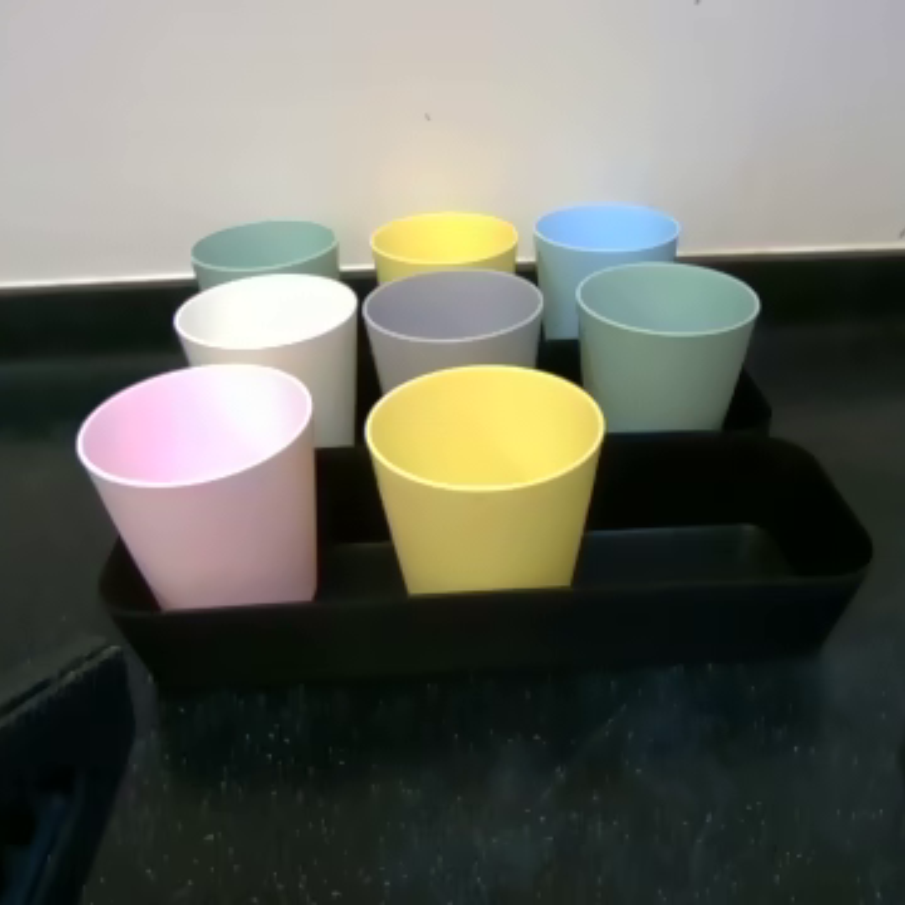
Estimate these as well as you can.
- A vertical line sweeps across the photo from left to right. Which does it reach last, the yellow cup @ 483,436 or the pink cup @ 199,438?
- the yellow cup
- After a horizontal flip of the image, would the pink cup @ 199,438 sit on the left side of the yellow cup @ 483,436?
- no
